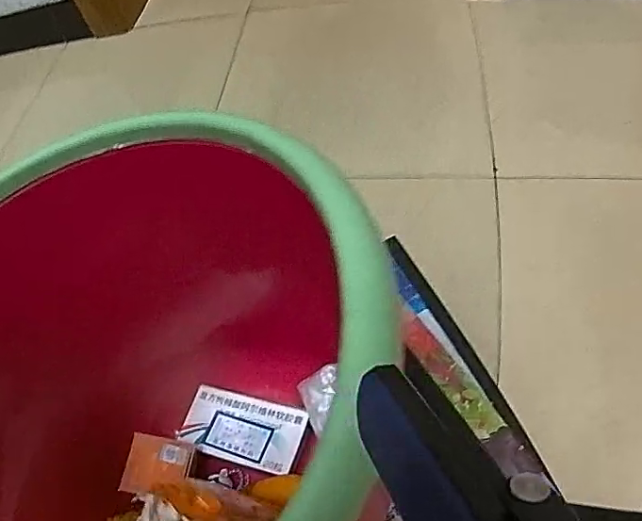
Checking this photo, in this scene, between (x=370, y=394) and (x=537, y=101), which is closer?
(x=370, y=394)

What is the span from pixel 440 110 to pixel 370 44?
23.3 cm

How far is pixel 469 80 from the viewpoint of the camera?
3.235 ft

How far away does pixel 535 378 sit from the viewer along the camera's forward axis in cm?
69.9

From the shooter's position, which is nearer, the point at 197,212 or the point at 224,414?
the point at 197,212

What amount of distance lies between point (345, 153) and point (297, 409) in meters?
0.615

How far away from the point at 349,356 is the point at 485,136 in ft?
2.735

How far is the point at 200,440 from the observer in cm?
40.2

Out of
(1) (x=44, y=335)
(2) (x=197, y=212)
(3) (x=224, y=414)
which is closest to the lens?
(2) (x=197, y=212)

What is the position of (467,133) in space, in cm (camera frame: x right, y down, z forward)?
(24.9, -20.0, 92.4)

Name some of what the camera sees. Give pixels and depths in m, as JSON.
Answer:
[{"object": "bin", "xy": [365, 266], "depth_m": 0.171}, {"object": "orange snack packet", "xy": [197, 492], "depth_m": 0.332}, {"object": "white card", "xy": [242, 421], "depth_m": 0.405}]

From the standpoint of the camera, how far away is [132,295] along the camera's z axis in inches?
13.35

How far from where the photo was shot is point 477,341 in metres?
0.738

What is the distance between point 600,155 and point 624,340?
30.6cm

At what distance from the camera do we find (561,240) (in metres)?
0.794

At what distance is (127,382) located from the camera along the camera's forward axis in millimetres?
390

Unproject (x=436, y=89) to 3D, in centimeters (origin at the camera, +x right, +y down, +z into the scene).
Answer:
(21.8, -29.3, 99.1)

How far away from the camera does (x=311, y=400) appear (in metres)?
0.393
